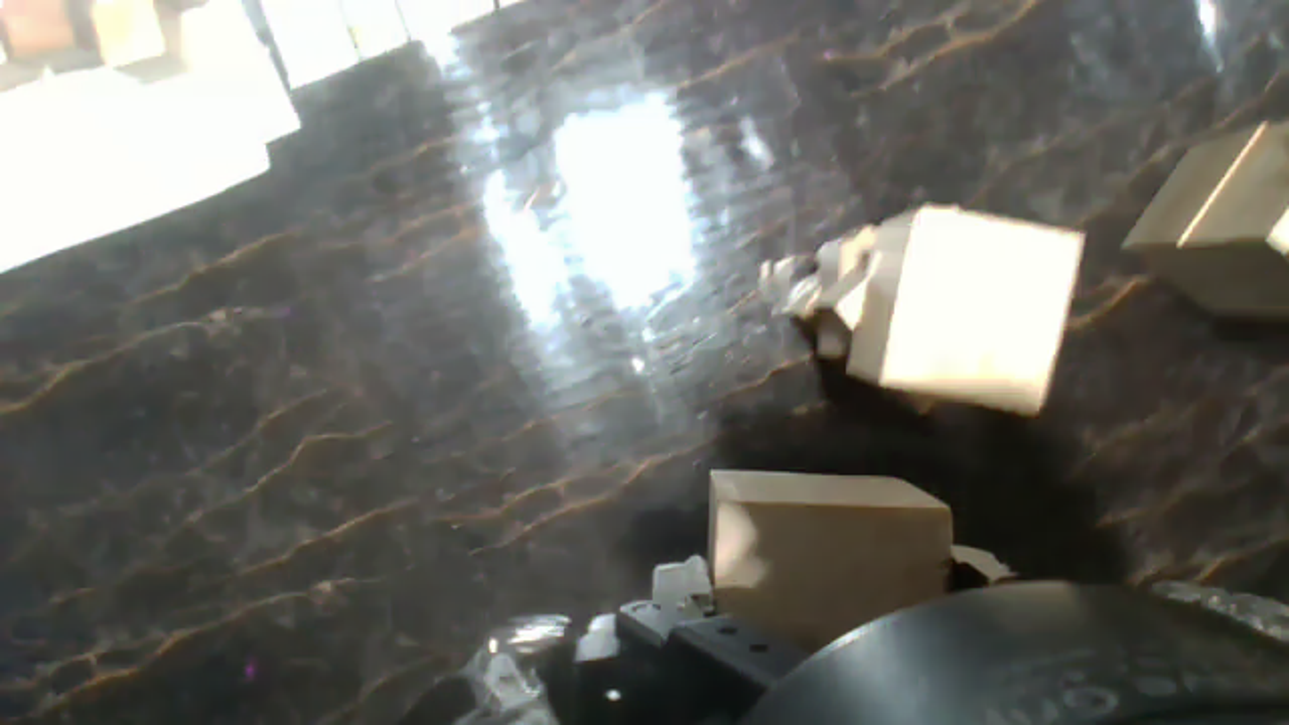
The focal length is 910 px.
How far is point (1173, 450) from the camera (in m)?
0.46
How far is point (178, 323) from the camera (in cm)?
47.4
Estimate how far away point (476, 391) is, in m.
0.47
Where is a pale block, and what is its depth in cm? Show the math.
Position in the image: (1211, 232)
Edges: (1206, 143), (1206, 307)
Span in pixels = 307 - 143 = 164 px
Real span ≈ 7.9 cm
Depth = focal length × real span / span in pixels = 910 × 7.9 / 164 = 43.8 cm
